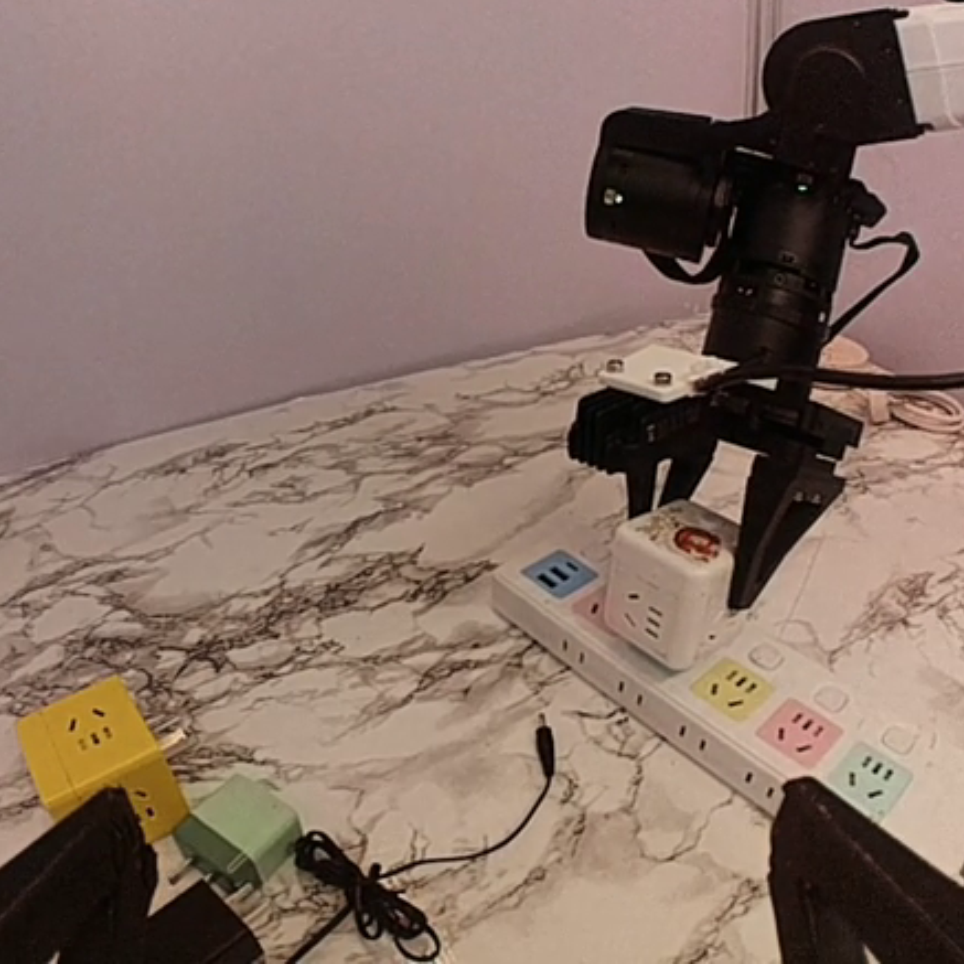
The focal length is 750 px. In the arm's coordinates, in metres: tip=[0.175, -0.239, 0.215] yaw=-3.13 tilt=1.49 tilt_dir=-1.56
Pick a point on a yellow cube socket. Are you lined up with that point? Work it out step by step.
Yellow cube socket: at (87, 744)
Where the gripper would land if lowered straight down: below the picture
Gap right in the picture ≈ -0.165 m
Gap up in the picture ≈ 0.128 m
Picture right, in the arm's axes = (cos(yaw), sin(yaw)) = (cos(-3.13), sin(-3.13)) = (-1.000, -0.012)
Picture up, in the arm's axes = (-sin(yaw), cos(yaw)) = (0.012, -1.000)
Move = gap right × picture right + gap up × picture up = -0.165 × (-1.000, -0.012) + 0.128 × (0.012, -1.000) = (0.167, -0.126) m
Target = tip + move = (0.175, -0.239) + (0.167, -0.126) = (0.342, -0.365) m
Length of the move = √(0.167² + (-0.126)²) = 0.209 m
Lined up (within 0.02 m)? 0.209 ≥ 0.02, so no
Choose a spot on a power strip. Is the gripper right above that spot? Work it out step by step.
Power strip: at (757, 711)
Where the gripper would land if lowered straight down: below the picture
Gap right in the picture ≈ 0.142 m
Gap up in the picture ≈ 0.166 m
Picture right, in the arm's axes = (cos(yaw), sin(yaw)) = (cos(-3.13), sin(-3.13)) = (-1.000, -0.012)
Picture up, in the arm's axes = (-sin(yaw), cos(yaw)) = (0.012, -1.000)
Move = gap right × picture right + gap up × picture up = 0.142 × (-1.000, -0.012) + 0.166 × (0.012, -1.000) = (-0.140, -0.168) m
Target = tip + move = (0.175, -0.239) + (-0.140, -0.168) = (0.035, -0.407) m
Length of the move = √((-0.140)² + (-0.168)²) = 0.219 m
Lined up (within 0.02 m)? 0.219 ≥ 0.02, so no
